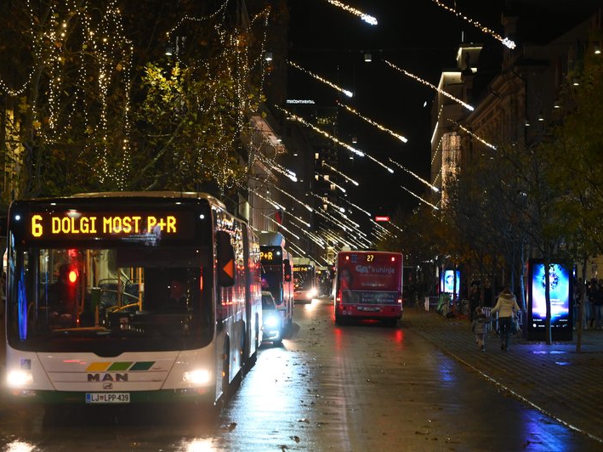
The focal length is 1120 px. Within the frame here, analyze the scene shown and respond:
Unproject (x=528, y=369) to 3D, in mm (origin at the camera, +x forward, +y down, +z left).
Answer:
(23901, 3068, -4861)

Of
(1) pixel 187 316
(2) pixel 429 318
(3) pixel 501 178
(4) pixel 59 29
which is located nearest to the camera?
(1) pixel 187 316

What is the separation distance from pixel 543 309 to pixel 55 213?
72.5ft

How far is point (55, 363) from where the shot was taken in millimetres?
13871

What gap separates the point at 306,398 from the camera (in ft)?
56.3

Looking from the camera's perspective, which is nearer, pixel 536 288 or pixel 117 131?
pixel 117 131

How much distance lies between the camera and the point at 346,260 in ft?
153

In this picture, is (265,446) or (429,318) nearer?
(265,446)

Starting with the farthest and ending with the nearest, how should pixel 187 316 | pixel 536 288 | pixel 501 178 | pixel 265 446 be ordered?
pixel 501 178 > pixel 536 288 > pixel 187 316 > pixel 265 446

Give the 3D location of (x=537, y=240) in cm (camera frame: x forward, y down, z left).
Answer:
(3224, 43, -680)

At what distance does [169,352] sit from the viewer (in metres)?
14.0

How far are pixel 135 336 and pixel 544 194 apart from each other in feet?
72.4

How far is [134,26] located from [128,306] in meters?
14.2

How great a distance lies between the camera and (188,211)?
1474 centimetres

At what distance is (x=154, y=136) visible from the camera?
2614 centimetres

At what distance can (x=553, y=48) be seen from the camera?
2551 inches

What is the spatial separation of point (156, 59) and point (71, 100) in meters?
5.98

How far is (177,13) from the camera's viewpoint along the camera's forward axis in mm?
26457

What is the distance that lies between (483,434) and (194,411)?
14.3 ft

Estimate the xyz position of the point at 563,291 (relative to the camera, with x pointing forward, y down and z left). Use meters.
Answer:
(33.12, 1.96, -7.77)

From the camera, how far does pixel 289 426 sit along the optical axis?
13.9m

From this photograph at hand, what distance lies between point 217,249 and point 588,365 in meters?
12.4

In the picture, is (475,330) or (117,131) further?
(475,330)
